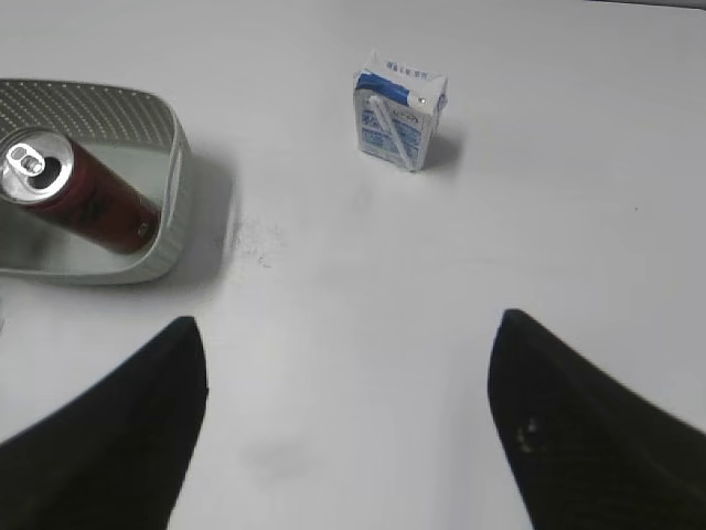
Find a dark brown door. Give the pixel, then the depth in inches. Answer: I don't see the dark brown door anywhere in the frame.
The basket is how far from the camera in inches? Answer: 15.4 inches
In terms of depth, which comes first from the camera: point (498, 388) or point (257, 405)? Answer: Point (498, 388)
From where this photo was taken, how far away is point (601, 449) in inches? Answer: 3.0 inches
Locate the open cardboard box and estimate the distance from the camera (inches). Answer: I don't see any open cardboard box in this image.
